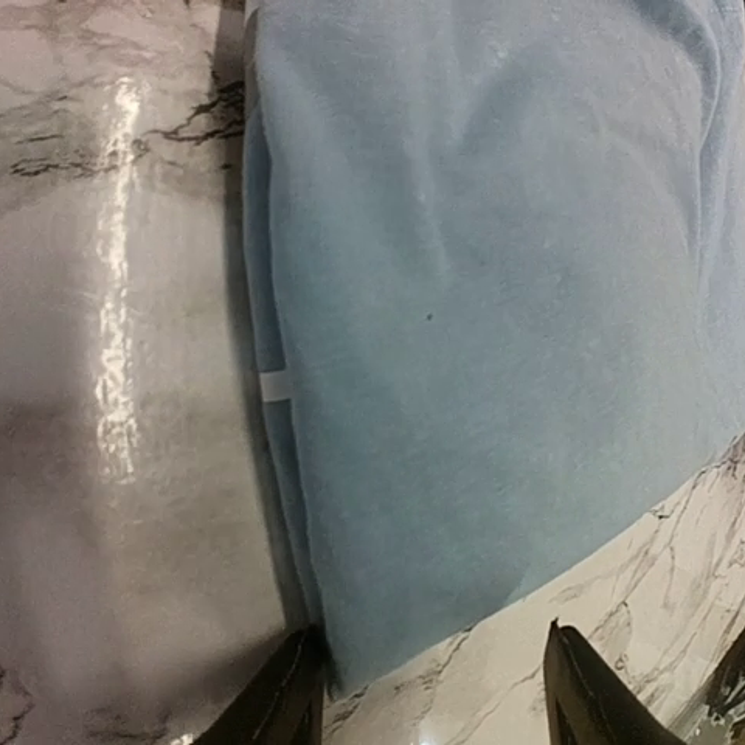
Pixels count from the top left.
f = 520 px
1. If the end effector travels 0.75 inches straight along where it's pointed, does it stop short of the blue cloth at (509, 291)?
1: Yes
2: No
1
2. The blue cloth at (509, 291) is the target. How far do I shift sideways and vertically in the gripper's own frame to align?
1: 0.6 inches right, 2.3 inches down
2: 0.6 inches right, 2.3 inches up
2
